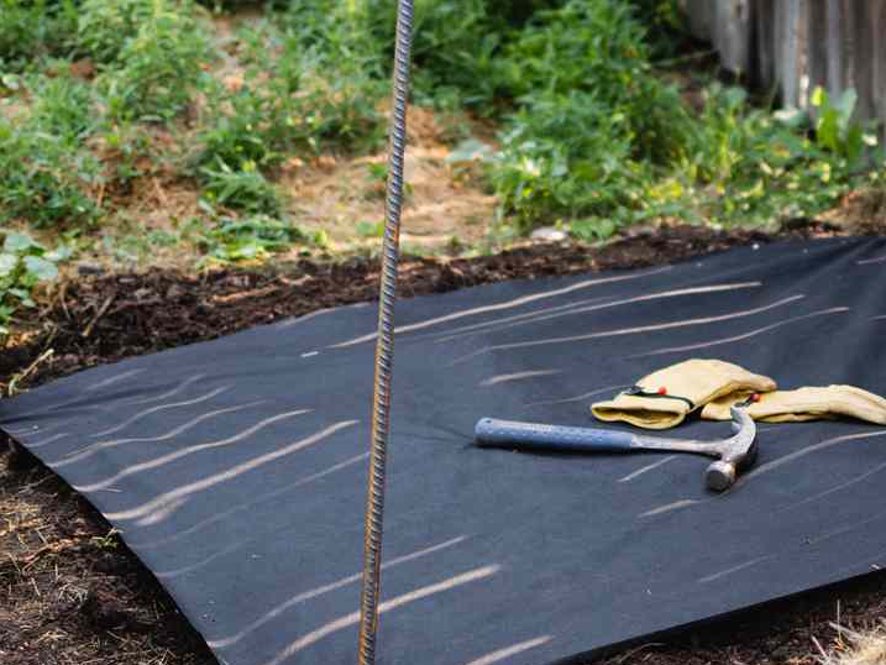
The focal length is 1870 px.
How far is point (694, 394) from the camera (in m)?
3.955
